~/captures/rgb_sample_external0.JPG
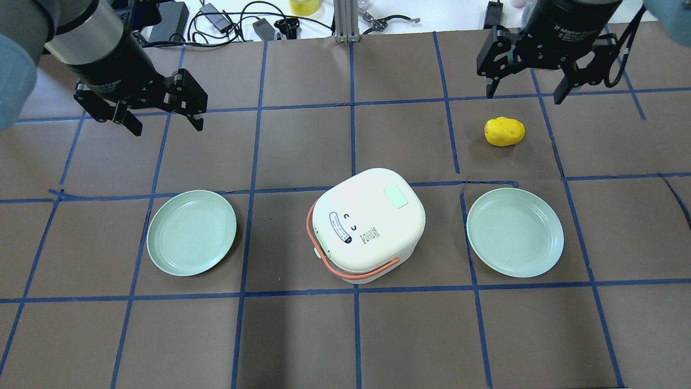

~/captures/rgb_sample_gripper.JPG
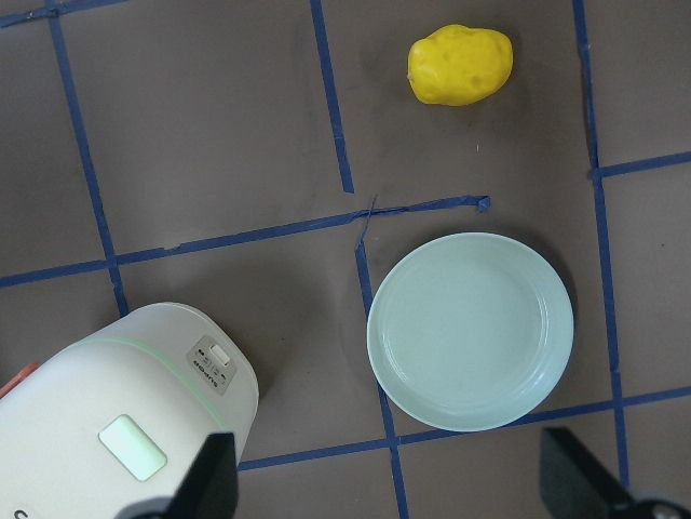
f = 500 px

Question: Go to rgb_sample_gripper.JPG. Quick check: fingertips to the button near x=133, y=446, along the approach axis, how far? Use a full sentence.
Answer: The approach-axis offset between the TCP and the button near x=133, y=446 is 16.0 cm.

